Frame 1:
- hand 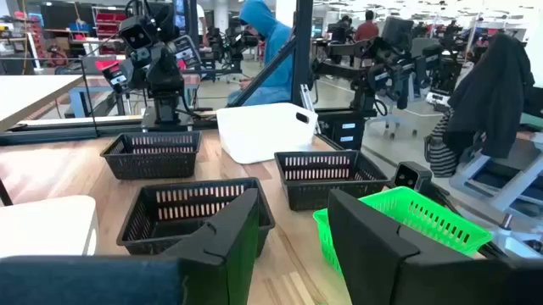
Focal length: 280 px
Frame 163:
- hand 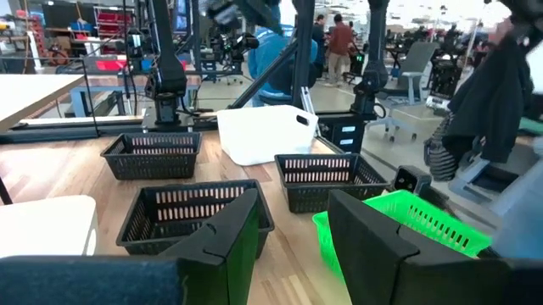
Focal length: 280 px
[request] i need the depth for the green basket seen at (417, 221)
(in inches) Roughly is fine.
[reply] About 14 inches from the camera.
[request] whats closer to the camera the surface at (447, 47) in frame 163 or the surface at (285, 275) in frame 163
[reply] Should be the surface at (285, 275) in frame 163.
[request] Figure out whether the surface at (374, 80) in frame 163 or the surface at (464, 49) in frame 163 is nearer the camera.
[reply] the surface at (374, 80) in frame 163
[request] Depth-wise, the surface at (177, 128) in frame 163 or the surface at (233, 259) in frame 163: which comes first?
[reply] That's the surface at (233, 259) in frame 163.
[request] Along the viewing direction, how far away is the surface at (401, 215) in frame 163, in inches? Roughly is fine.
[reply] Roughly 14 inches from the viewpoint.
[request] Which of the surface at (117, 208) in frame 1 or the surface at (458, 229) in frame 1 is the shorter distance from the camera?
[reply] the surface at (458, 229) in frame 1
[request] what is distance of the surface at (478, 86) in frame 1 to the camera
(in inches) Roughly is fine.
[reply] The camera is 50 inches from the surface at (478, 86) in frame 1.
